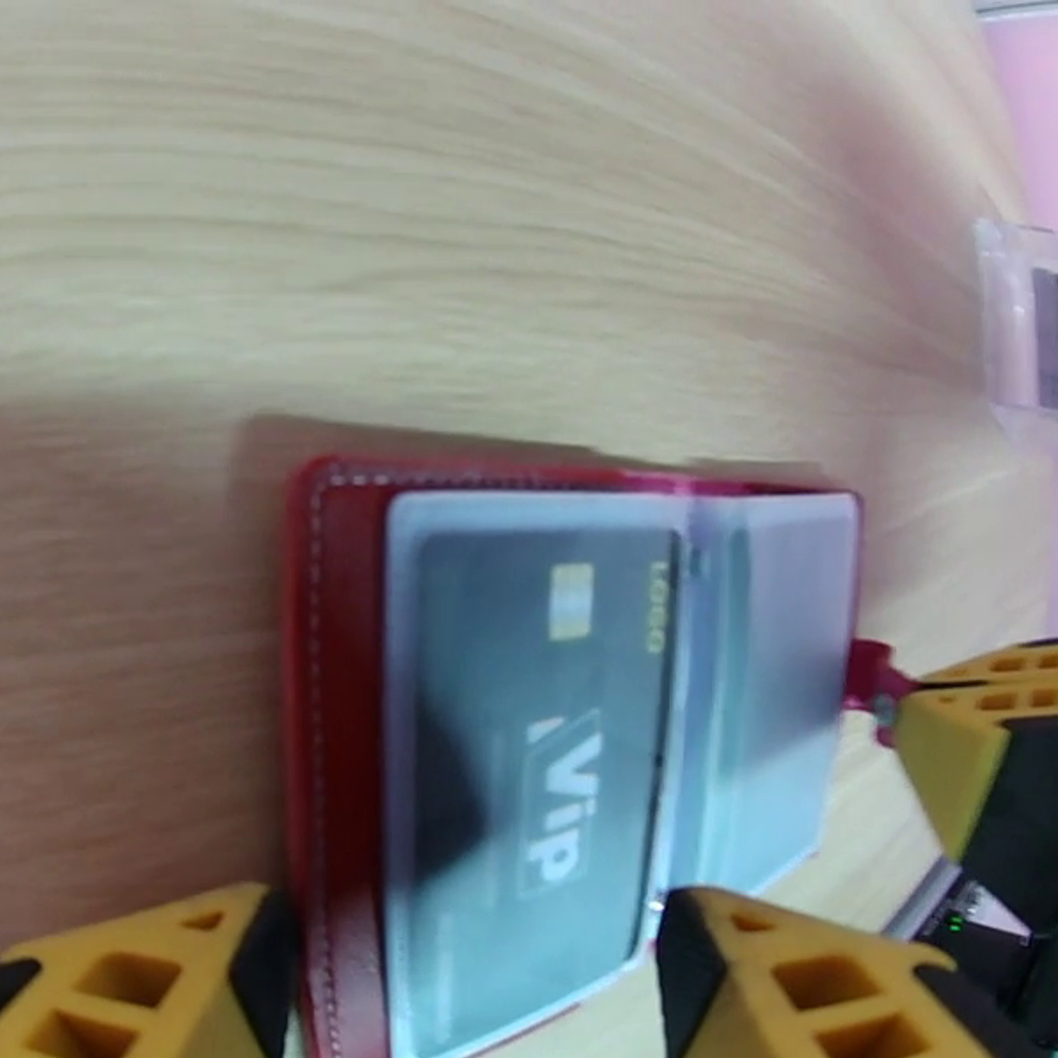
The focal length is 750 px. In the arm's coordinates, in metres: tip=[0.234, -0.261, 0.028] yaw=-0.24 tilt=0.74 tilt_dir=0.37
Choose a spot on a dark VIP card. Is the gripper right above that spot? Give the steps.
Dark VIP card: pixel (547, 710)
Where the gripper would land: (436, 893)
Gap right in the image ~ 0.019 m
Gap up in the image ~ 0.025 m
Image right, in the arm's axes = (cos(yaw), sin(yaw)) = (cos(-0.24), sin(-0.24)) = (0.971, -0.238)
Image up, in the arm's axes = (-sin(yaw), cos(yaw)) = (0.238, 0.971)
Move = gap right * image right + gap up * image up = 0.019 * (0.971, -0.238) + 0.025 * (0.238, 0.971) = (0.024, 0.020) m
Goal = tip + move = (0.234, -0.261) + (0.024, 0.020) = (0.258, -0.241) m
Length of the move = sqrt(0.024**2 + 0.020**2) = 0.031 m
Lined up (within 0.02 m)? 0.031 >= 0.02, so no
